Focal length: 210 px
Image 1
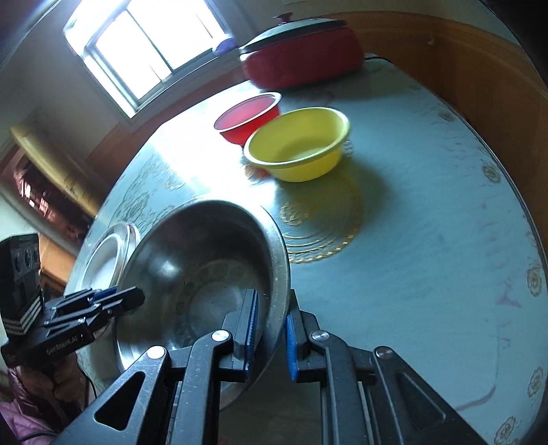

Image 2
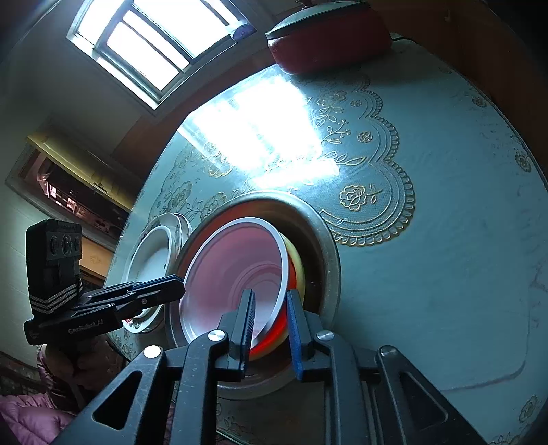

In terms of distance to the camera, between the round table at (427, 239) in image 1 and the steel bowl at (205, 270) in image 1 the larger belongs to the steel bowl.
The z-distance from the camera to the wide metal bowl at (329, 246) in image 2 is 0.133 metres.
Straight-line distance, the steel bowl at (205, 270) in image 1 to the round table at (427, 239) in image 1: 0.200 metres.
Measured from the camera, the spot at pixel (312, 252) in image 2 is 0.152 metres away.
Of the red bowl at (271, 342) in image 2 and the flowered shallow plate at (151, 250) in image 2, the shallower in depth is the red bowl.
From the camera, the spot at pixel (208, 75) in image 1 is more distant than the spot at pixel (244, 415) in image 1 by 0.977 metres.
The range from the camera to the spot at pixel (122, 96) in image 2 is 1.272 metres.
